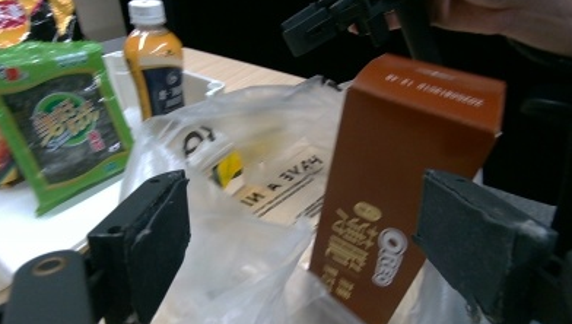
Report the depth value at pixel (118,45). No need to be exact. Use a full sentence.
Pixel (118,45) lies at roughly 164 centimetres from the camera.
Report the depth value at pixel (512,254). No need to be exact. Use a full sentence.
Pixel (512,254) lies at roughly 6 centimetres from the camera.
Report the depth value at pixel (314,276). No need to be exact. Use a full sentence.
Pixel (314,276) lies at roughly 19 centimetres from the camera.
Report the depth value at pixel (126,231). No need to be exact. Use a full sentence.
Pixel (126,231) lies at roughly 6 centimetres from the camera.
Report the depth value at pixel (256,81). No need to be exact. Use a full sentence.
Pixel (256,81) lies at roughly 58 centimetres from the camera.
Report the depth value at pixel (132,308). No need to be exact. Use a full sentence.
Pixel (132,308) lies at roughly 6 centimetres from the camera.
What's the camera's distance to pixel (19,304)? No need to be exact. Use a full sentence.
Measured from the camera, pixel (19,304) is 5 centimetres away.
